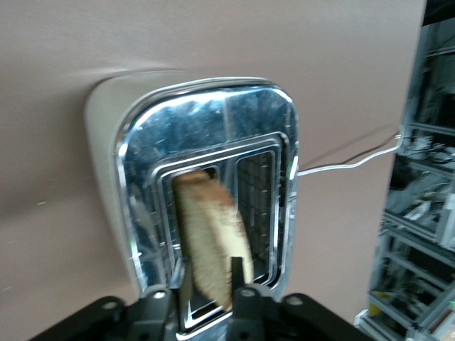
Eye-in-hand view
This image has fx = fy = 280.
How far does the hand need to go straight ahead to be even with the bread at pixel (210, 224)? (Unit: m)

0.022 m.

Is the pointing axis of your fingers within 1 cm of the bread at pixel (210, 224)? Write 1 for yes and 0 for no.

0

